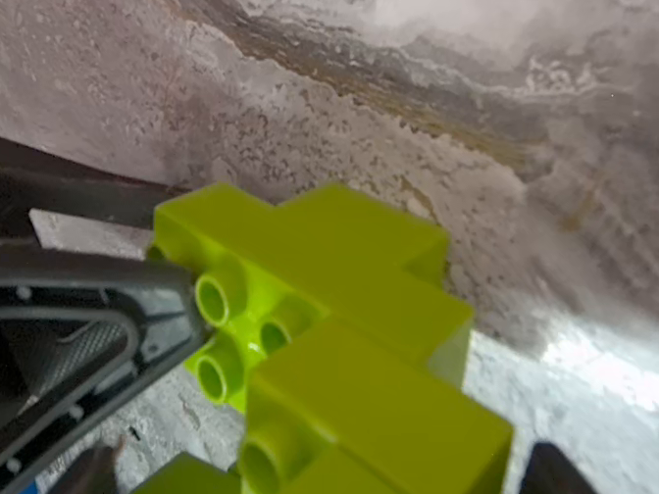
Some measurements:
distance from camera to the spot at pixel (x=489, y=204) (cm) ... 13.1
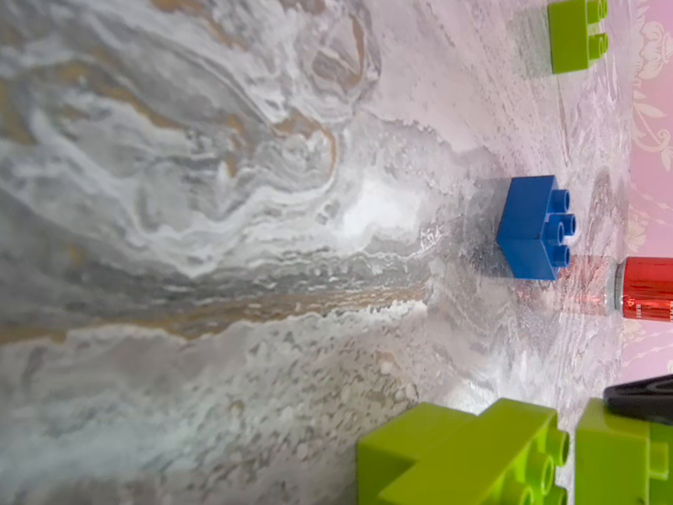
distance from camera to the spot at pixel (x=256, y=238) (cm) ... 9.1
